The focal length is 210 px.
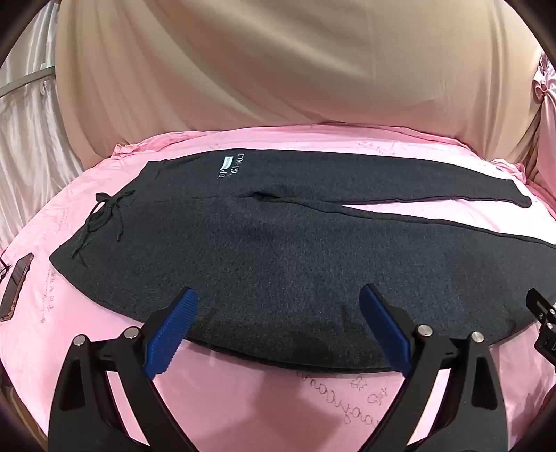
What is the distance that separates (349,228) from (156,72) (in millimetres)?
693

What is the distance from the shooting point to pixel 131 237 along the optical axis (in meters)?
0.243

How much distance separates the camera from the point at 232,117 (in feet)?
1.804

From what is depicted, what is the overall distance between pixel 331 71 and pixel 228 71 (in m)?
0.270

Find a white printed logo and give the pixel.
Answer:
[231, 166]

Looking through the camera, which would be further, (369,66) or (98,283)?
(369,66)

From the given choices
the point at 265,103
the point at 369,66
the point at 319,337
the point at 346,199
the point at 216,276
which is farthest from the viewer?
the point at 265,103

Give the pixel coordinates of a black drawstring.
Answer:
[104, 216]

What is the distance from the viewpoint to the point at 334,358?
132mm

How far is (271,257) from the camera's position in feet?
0.679

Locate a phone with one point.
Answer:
[15,284]

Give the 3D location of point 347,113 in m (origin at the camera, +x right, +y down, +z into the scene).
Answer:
(0.196, -0.317, 0.500)

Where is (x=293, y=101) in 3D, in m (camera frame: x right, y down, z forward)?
(0.048, -0.345, 0.499)

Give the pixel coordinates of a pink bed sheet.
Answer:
(278, 403)

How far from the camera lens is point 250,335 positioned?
15.2cm

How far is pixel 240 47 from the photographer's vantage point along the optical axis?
39.4 cm

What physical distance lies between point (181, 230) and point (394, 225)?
25.1 centimetres

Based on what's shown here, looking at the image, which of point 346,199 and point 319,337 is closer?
point 319,337

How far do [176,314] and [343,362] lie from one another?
11.9 cm

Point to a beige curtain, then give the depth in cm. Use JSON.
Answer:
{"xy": [278, 70], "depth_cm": 42.9}

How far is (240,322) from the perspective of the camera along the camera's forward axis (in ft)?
0.527

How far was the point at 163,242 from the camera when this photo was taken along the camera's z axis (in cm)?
23.4
